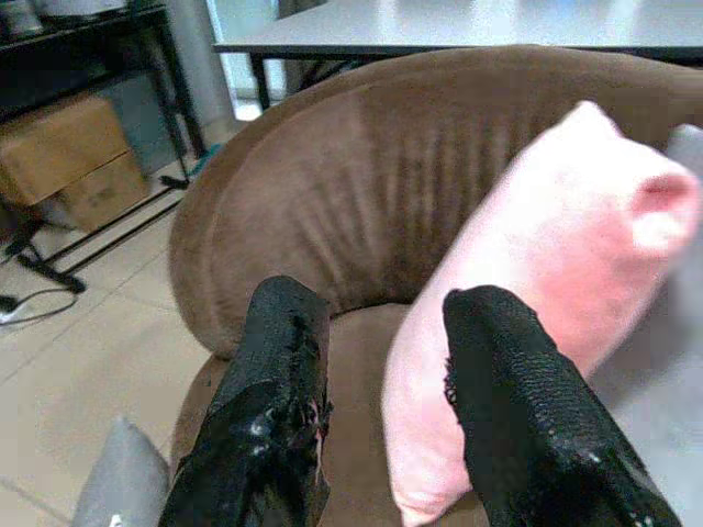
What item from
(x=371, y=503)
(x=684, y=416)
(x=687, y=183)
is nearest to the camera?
(x=687, y=183)

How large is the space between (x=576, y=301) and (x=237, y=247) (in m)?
0.42

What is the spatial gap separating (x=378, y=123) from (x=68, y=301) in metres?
1.22

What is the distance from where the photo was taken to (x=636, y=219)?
0.26 m

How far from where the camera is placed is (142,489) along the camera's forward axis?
0.54 m

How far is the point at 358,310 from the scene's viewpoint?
28.61 inches

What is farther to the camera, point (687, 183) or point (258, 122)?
point (258, 122)

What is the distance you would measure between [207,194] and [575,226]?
459 mm

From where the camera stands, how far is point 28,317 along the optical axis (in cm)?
133.7

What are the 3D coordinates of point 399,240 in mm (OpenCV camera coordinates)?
(69, -28, 670)

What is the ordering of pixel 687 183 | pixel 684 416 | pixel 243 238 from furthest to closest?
pixel 243 238
pixel 684 416
pixel 687 183

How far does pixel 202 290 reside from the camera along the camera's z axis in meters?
0.58

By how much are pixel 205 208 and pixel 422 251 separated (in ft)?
1.02

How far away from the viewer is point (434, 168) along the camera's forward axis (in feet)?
2.07

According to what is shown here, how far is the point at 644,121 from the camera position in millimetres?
533

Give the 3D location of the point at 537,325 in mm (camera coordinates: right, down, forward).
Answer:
(40, 14, 96)

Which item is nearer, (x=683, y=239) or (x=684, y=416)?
(x=683, y=239)

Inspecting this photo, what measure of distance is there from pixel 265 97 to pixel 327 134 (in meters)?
0.41

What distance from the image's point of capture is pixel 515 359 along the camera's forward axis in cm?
7.4

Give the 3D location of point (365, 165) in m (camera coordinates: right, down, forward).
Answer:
(0.018, -0.136, 0.644)

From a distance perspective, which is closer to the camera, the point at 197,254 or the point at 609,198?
the point at 609,198

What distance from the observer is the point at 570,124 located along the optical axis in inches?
16.37

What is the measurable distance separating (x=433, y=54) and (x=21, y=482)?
3.781ft
